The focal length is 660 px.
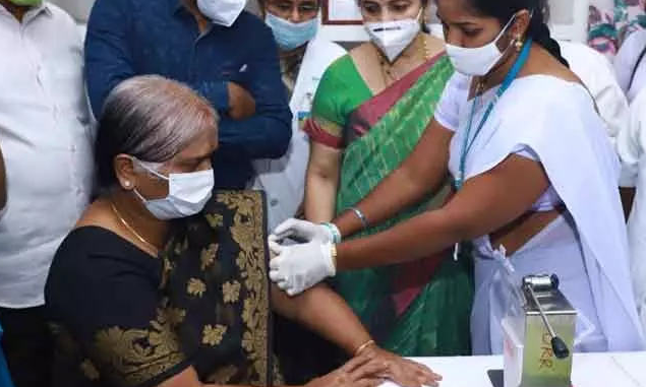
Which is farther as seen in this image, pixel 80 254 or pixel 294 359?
pixel 294 359

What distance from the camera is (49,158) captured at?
5.46 ft

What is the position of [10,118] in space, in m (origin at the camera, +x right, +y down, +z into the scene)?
(-0.74, -0.18, 1.62)

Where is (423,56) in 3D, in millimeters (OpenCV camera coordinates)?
(293, -399, 1878)

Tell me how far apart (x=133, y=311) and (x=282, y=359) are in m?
0.71

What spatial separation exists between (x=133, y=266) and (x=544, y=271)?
780 millimetres

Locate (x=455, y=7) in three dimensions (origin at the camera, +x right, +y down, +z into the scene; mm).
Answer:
(257, -362, 1249)

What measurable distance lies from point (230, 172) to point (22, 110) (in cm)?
53

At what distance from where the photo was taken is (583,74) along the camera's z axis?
1.99 m

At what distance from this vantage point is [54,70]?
172 centimetres

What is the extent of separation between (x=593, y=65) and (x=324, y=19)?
1011 mm

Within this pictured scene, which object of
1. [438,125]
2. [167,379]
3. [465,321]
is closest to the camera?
[167,379]

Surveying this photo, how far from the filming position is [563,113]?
119 cm

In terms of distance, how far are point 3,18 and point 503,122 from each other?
1.23m

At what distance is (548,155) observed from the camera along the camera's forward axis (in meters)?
1.19

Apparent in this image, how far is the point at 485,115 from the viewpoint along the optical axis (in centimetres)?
133

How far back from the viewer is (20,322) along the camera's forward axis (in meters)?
1.74

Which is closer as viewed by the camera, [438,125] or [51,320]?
[51,320]

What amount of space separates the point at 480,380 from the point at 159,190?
66cm

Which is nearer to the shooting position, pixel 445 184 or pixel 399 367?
pixel 399 367

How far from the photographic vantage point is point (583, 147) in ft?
3.93

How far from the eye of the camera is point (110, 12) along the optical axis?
1737 millimetres

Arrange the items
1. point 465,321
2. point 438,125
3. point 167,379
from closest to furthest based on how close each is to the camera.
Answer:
point 167,379 → point 438,125 → point 465,321
